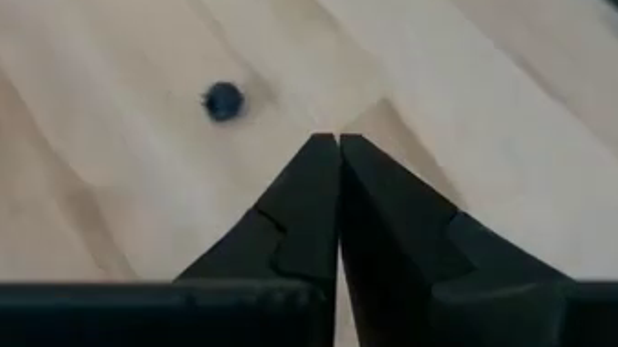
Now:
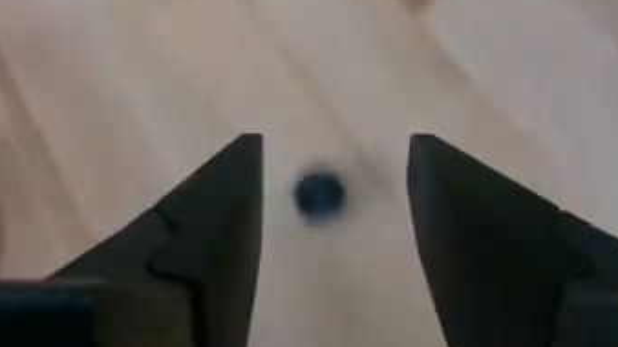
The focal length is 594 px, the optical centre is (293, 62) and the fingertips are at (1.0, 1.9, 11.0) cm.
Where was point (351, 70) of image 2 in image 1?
[248, 17]
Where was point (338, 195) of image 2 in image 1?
[237, 103]
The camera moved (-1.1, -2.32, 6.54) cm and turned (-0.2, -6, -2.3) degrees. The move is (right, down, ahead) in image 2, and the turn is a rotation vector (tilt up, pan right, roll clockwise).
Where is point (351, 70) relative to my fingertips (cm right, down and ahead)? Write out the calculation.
Match in image 1: (248, 17)
Lens distortion: small
Without the rotation = (248, 17) rotated by (0.2, 6, 2.3) degrees = (312, 14)
Shift in y = 14 − 70 = -56 px
Pixels from centre = 14 − 62 = -48 px
Depth = (focal length × move down − pixels from centre × move ahead) / shift = (594 × (-2.32) − (-48) × 6.54) / (-56) = (-1378.08 − (-313.92)) / (-56) = -1064.16 / (-56) = 19.0 cm
Right of the camera = (x − centre x) × depth / focal length = (351 − 293) × 19.0 / 594 = 1.9 cm
Down from the camera = (y − centre y) × depth / focal length = (70 − 62) × 19.0 / 594 = 0.3 cm
Offset = (right, down, depth) − fingertips = (1.9, 0.3, 19.0) − (1.0, 1.9, 11.0) = (0.9, -1.6, 8.0) cm
Between the fingers? no
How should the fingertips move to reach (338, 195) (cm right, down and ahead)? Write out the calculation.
Match in image 1: (237, 103)
Lens distortion: small
Without the rotation = (237, 103) rotated by (0.2, 6, 2.3) degrees = (298, 100)
Shift in y = 100 − 195 = -95 px
Pixels from centre = 100 − 62 = 38 px
Depth = (focal length × move down − pixels from centre × move ahead) / shift = (594 × (-2.32) − 38 × 6.54) / (-95) = (-1378.08 − 248.52) / (-95) = -1626.6 / (-95) = 17.1 cm
Right of the camera = (x − centre x) × depth / focal length = (338 − 293) × 17.1 / 594 = 1.3 cm
Down from the camera = (y − centre y) × depth / focal length = (195 − 62) × 17.1 / 594 = 3.8 cm
Offset = (right, down, depth) − fingertips = (1.3, 3.8, 17.1) − (1.0, 1.9, 11.0) = (0.3, 1.9, 6.1) cm
Between the fingers? no
